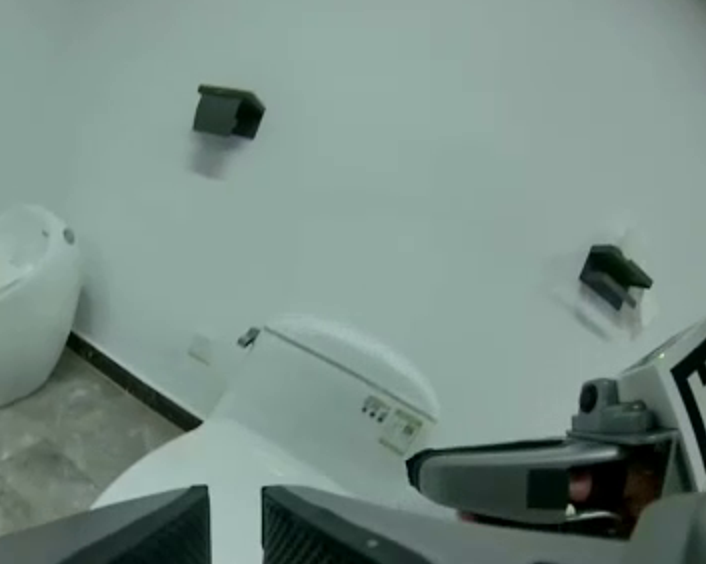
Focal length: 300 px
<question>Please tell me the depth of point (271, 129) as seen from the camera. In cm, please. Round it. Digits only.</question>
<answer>84</answer>
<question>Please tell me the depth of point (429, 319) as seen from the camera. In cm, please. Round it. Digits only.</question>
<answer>83</answer>
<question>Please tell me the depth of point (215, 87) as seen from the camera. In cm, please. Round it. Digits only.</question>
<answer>74</answer>
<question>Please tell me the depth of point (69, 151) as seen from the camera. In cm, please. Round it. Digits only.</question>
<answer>86</answer>
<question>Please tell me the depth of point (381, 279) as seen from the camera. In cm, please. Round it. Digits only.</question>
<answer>84</answer>
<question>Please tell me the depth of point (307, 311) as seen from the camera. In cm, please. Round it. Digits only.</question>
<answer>85</answer>
